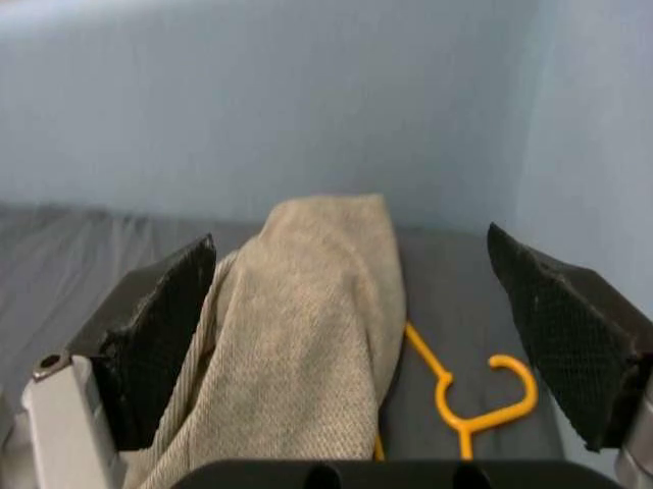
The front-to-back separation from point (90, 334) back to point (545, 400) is 30.2 cm.
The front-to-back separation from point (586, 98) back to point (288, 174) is 31.9 cm.
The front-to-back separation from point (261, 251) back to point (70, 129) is 36.0 cm.
